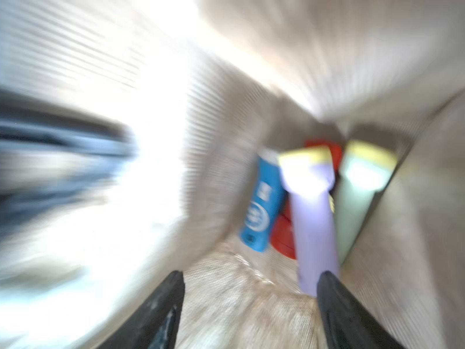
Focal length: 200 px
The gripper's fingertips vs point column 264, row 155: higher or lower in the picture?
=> lower
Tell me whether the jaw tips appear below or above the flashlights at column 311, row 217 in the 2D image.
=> below
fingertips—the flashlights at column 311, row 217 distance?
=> 8.7cm
